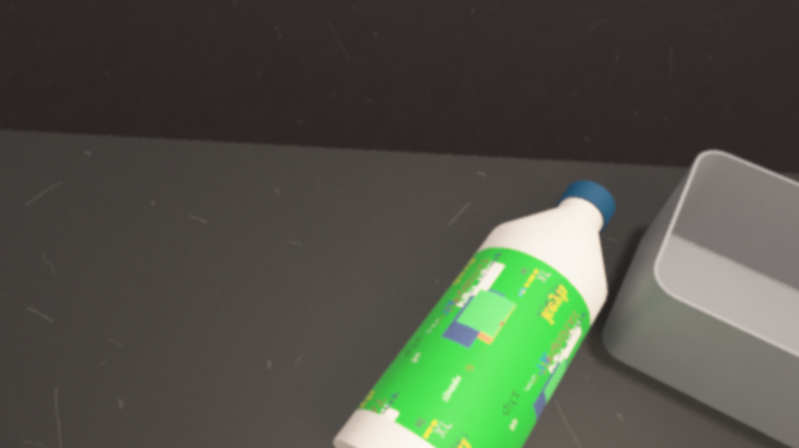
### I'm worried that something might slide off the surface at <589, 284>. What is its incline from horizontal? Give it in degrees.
44

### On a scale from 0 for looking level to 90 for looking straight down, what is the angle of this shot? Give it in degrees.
54

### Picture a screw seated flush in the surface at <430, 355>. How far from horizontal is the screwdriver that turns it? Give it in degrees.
59

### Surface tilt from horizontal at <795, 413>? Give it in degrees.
90

